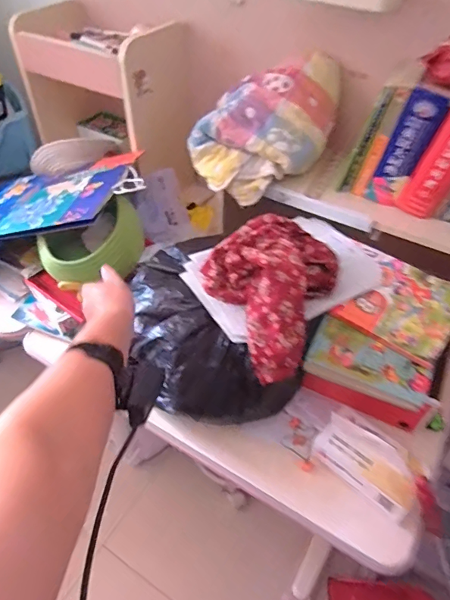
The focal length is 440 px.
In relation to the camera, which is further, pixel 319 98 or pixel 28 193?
pixel 28 193

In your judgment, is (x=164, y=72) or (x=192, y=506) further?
(x=192, y=506)

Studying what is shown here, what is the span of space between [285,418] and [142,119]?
2.326 ft

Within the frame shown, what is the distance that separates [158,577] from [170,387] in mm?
796

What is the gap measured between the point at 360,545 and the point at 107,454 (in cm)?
78.5

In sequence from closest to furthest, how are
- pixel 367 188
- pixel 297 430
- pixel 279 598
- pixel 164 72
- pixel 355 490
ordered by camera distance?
pixel 355 490 → pixel 297 430 → pixel 367 188 → pixel 164 72 → pixel 279 598

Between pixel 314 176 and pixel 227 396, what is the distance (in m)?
0.480

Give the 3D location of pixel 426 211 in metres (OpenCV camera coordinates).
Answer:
(0.355, -0.155, 0.770)

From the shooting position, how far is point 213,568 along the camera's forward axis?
1.184 metres

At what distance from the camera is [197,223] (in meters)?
1.068

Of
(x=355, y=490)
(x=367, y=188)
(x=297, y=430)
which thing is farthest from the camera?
(x=367, y=188)

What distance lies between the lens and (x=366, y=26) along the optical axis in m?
0.893

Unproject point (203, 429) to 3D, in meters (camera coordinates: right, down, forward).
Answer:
(-0.036, 0.216, 0.729)

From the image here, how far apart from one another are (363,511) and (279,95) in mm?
721

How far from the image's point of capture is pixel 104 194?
84.3 cm

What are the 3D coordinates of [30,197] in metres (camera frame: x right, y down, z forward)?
(-0.429, -0.227, 0.967)

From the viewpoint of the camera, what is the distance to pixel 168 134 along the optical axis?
104.7cm

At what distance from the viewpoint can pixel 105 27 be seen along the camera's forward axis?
3.547ft

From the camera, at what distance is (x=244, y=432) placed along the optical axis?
0.727m

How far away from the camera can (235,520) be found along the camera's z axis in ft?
4.015

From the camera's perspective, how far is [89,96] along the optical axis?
1.124 m

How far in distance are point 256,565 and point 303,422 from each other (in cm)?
65.5

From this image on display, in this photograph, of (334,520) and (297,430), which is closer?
(334,520)
